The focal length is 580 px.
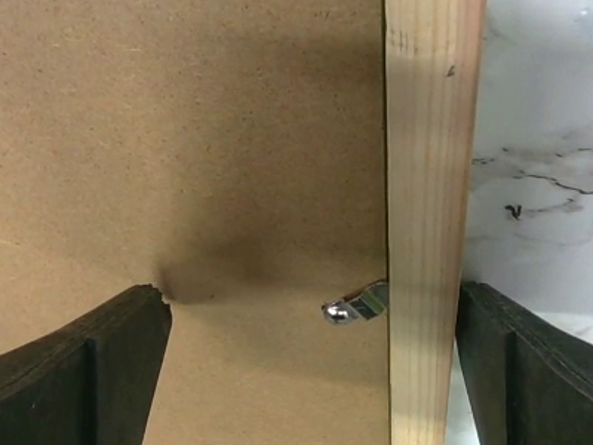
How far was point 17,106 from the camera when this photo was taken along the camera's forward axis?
0.438 feet

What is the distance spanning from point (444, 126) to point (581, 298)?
6.8cm

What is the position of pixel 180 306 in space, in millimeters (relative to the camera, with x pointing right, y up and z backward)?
(-32, -23, -164)

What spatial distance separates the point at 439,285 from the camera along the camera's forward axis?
125 mm

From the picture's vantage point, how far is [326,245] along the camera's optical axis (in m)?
0.137

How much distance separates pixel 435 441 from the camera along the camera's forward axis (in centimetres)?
16.1

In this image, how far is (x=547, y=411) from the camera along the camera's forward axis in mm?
86

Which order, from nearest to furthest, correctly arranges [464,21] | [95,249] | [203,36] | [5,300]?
[464,21] < [203,36] < [95,249] < [5,300]

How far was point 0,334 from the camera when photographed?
193 millimetres

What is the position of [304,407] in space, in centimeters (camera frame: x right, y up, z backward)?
(0.3, -5.7, -17.9)

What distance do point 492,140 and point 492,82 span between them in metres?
0.013

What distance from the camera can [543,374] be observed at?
8.7 centimetres

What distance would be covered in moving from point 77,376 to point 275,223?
5.5 cm

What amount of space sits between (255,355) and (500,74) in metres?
0.103

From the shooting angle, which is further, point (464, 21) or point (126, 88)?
point (126, 88)

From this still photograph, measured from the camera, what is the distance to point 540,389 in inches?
3.51

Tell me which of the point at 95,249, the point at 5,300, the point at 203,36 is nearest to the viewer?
the point at 203,36

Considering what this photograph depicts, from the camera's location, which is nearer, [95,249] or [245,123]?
[245,123]

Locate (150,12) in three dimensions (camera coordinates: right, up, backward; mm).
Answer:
(-28, 40, -112)

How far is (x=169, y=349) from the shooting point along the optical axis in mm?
178

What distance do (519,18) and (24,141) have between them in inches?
4.39

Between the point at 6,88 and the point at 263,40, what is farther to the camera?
the point at 6,88

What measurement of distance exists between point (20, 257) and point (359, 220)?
0.099m
